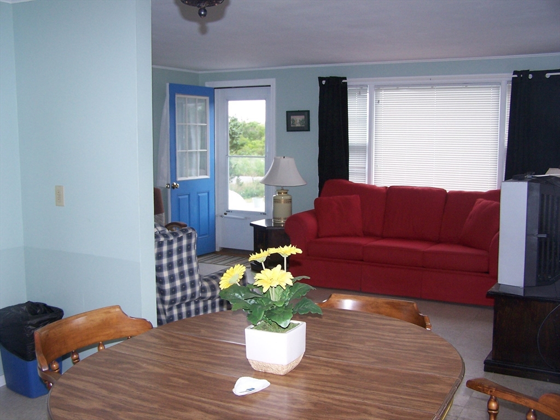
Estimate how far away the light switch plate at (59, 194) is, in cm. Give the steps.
Edges: (59, 185), (59, 206)
Real size: about 11.8 cm
Size in pixels = 206 - 185 = 21 px
Focal length: about 610 px
Distance = focal length * real size / size in pixels = 610 * 11.8 / 21 = 342.8 cm
